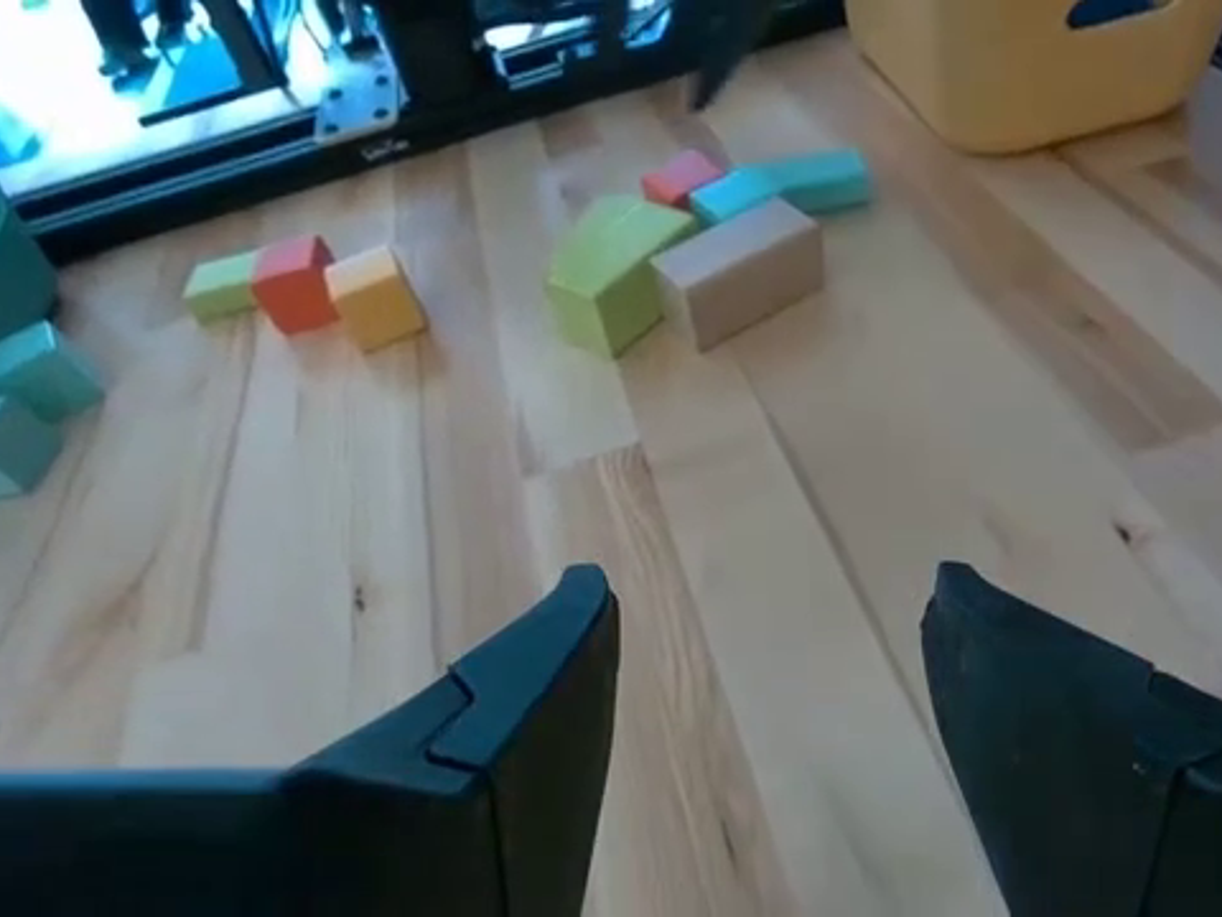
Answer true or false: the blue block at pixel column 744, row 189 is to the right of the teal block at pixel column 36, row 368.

true

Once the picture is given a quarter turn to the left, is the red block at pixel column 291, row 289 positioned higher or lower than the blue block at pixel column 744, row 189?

lower

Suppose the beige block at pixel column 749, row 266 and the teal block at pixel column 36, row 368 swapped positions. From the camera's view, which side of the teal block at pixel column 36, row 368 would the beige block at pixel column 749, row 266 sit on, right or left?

left

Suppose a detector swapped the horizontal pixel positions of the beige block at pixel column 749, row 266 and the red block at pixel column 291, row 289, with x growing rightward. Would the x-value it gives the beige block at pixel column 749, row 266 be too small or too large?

too small

